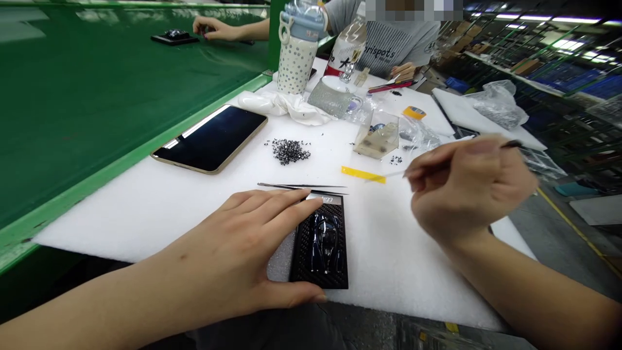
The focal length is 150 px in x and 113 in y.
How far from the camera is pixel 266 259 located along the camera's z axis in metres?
0.114

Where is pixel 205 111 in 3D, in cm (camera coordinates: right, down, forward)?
(-18.0, -14.8, 27.0)

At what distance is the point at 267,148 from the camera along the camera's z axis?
23.7 cm

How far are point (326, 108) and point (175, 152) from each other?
1.235 meters

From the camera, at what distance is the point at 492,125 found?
24.70 inches

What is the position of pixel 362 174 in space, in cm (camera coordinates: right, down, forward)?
(9.6, 0.0, 25.5)

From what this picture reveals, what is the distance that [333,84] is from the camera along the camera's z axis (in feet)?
0.980

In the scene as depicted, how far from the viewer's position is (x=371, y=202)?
218 millimetres

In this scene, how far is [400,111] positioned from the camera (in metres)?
0.464

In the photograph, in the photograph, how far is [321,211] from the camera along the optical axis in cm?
17.6

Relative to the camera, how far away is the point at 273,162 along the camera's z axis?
0.223 m

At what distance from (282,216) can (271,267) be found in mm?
75

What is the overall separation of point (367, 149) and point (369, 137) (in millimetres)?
26

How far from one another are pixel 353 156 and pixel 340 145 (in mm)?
38

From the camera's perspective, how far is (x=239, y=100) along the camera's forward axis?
276mm

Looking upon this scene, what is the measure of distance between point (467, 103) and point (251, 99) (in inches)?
38.42

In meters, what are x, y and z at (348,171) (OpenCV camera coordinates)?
(0.072, -0.006, 0.252)
